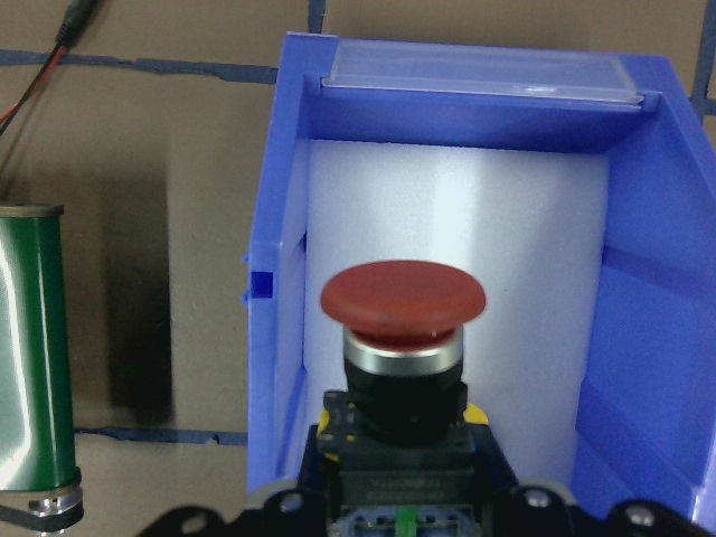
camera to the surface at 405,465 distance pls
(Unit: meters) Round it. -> Close to 0.13m.
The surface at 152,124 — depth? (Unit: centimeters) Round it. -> Around 32cm.
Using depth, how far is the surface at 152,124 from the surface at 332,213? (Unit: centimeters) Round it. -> The distance is about 13cm.
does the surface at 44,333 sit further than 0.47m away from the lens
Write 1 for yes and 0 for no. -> 0
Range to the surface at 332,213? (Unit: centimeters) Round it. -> It's 30cm away.
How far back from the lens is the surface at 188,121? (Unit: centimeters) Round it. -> I'd say 32cm.
